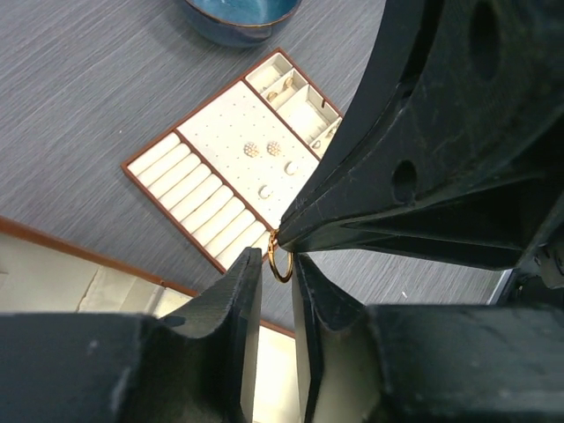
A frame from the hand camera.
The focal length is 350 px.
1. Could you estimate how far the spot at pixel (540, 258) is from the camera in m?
about 0.095 m
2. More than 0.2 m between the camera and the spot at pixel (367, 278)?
yep
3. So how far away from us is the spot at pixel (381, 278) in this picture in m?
about 0.383 m
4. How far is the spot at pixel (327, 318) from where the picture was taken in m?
about 0.074 m
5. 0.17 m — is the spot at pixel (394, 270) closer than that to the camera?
nope
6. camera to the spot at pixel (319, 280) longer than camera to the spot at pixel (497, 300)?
nope
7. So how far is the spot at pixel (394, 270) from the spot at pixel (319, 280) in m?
about 0.311 m
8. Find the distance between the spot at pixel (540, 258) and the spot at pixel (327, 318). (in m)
about 0.066 m
